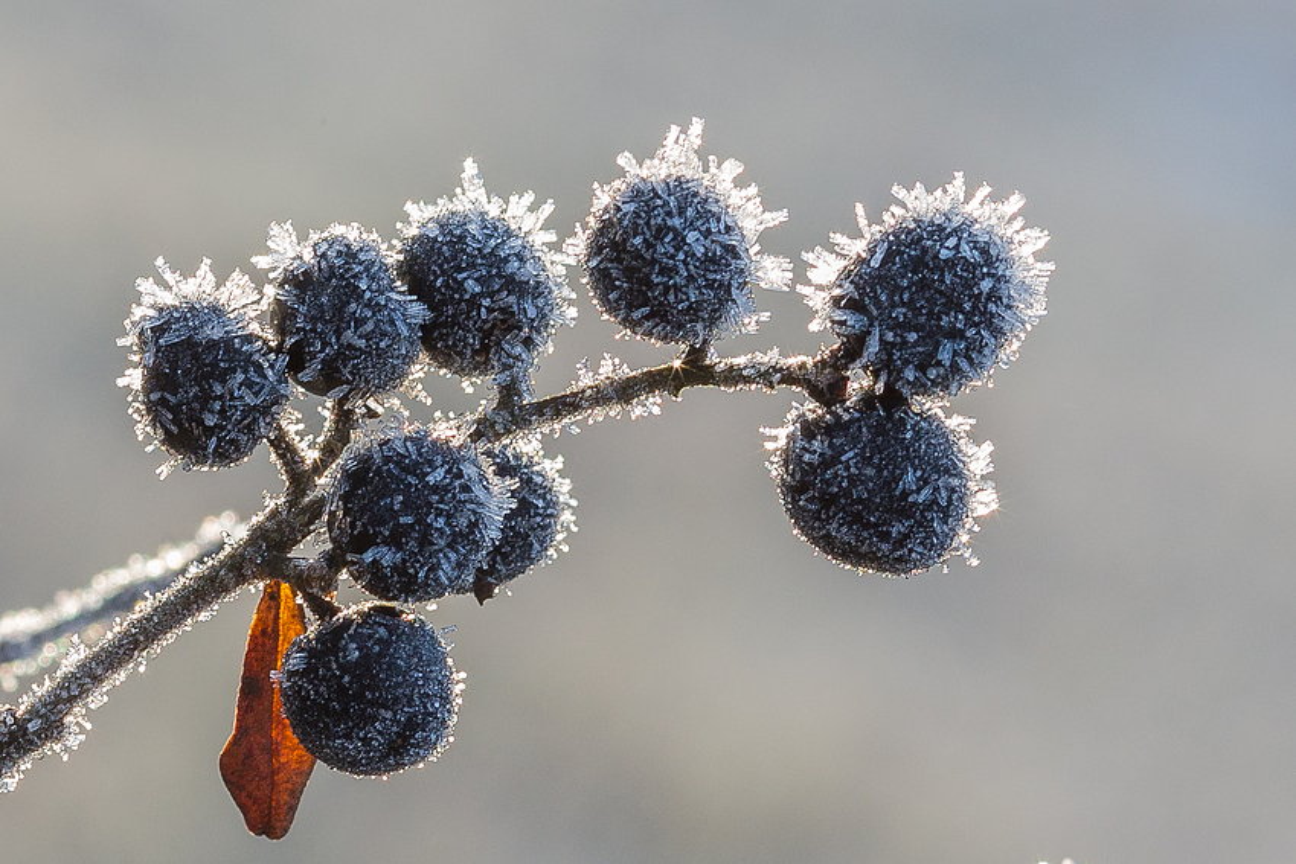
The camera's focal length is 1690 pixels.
What's the real length of the cluster of berries @ (x=497, y=334), longest dimension? Reply in plain English. Answer: About 3.5cm.
What's the end-to-end length of the dry orange leaf @ (x=264, y=723)? Reply in plain English. Answer: 1.1cm, roughly.
